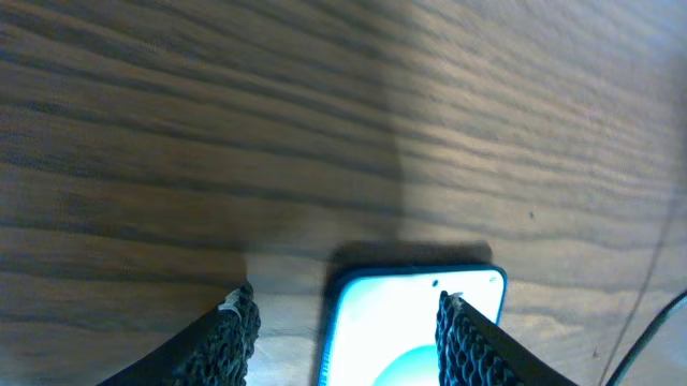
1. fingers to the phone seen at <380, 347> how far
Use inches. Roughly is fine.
1 inch
